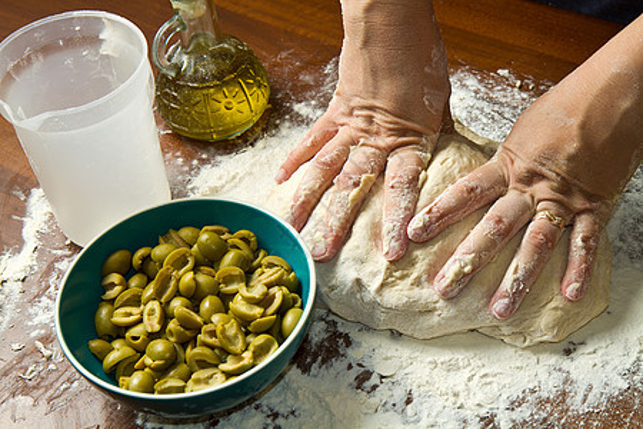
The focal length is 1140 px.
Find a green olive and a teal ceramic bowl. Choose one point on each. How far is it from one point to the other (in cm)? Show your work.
Green olive: pixel (205, 379), depth ≈ 74.2 cm
Teal ceramic bowl: pixel (147, 233), depth ≈ 83.3 cm
Difference across the image ≈ 10.6 cm
Depth difference = 83.3 - 74.2 = 9.1 cm
Total distance = √(difference across the image² + depth difference²) = √(10.6² + 9.1²) = 14.0 cm
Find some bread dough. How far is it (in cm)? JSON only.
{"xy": [417, 268], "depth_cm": 81.4}
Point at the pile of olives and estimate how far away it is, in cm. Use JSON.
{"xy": [192, 311], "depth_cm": 77.6}
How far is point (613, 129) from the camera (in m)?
0.826
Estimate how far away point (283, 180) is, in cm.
90.2
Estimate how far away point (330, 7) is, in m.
1.086
